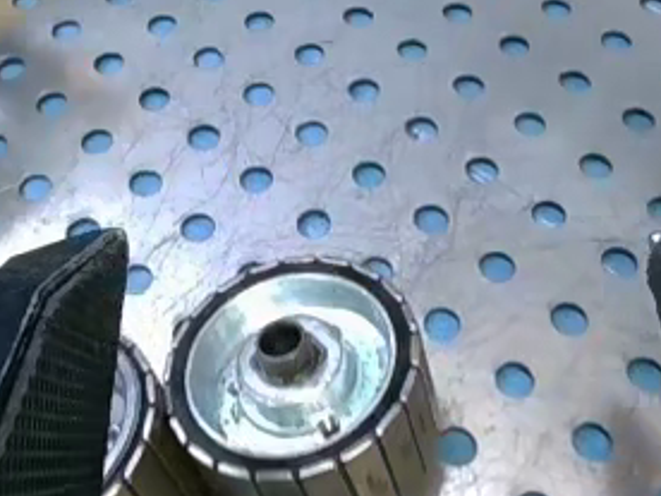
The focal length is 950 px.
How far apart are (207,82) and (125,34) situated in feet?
0.081

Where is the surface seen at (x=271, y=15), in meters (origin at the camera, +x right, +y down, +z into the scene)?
(-0.013, -0.052, 0.207)

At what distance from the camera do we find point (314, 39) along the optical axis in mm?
202

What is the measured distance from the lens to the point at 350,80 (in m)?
0.196

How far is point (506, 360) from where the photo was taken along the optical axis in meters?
0.161

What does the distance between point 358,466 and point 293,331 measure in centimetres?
2.0

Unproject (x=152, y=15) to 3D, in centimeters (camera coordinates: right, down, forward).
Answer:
(-4.0, -5.3, 20.8)

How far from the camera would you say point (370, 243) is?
0.174 metres

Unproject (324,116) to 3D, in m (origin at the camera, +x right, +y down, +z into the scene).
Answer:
(-0.001, -0.027, 0.191)

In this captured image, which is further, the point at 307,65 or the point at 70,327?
the point at 307,65

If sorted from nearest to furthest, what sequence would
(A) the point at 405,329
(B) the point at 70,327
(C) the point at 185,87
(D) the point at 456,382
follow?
1. (B) the point at 70,327
2. (A) the point at 405,329
3. (D) the point at 456,382
4. (C) the point at 185,87

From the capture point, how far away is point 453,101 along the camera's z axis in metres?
0.192

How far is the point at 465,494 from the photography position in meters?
0.148

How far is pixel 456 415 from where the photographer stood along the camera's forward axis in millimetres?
156

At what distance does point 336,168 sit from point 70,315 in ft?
0.342

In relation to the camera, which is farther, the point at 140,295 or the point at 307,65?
the point at 307,65

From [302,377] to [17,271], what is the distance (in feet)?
0.173

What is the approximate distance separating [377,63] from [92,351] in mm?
122

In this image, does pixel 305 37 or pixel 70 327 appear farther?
pixel 305 37

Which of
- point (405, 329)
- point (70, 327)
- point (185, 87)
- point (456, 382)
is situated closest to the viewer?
point (70, 327)

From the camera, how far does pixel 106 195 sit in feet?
0.598

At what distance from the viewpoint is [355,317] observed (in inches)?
5.37

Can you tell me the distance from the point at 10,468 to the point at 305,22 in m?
0.153
